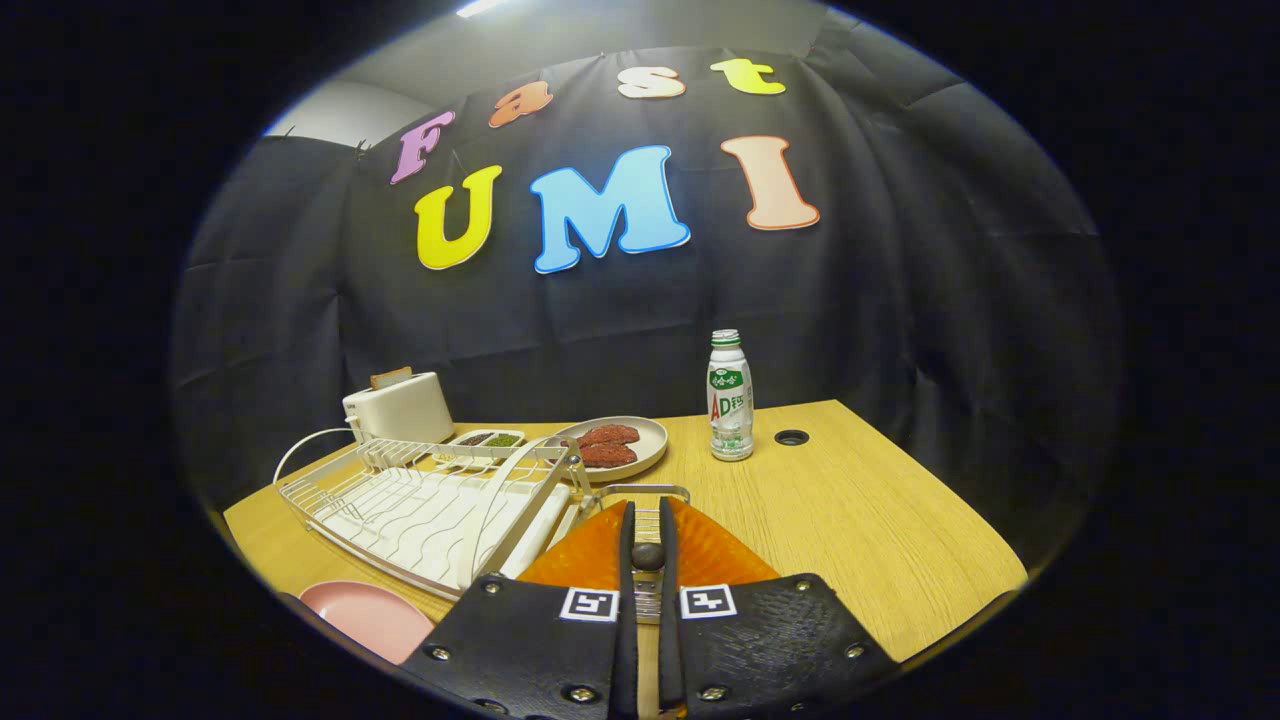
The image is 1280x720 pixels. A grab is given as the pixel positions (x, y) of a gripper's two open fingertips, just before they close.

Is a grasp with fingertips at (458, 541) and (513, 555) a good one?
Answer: Yes

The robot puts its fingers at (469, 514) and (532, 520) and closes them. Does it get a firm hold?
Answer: Yes

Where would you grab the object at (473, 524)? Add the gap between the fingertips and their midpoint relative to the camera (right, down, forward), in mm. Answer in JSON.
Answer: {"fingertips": [[465, 520], [543, 503]], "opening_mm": 60, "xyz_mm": [-102, 111, 193]}

